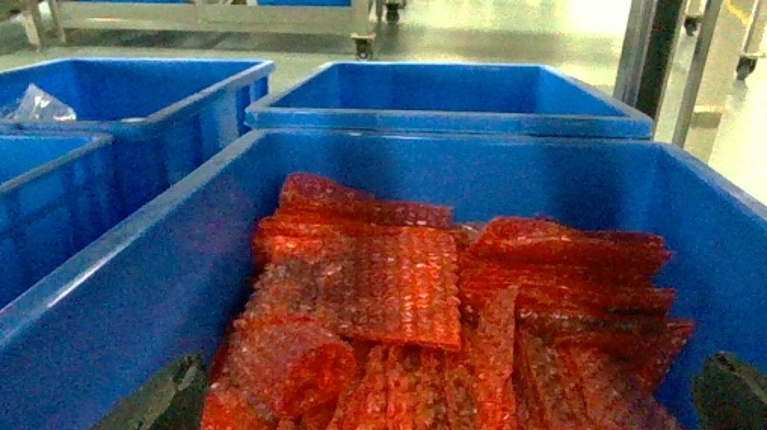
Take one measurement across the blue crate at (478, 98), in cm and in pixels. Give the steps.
True span ≈ 34.8 cm
Edges: (283, 93), (620, 103)
Apparent span = √((620 − 283)² + (103 − 93)²) = 337 px
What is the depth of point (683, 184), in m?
0.436
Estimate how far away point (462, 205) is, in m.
0.521
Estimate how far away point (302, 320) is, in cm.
36.8
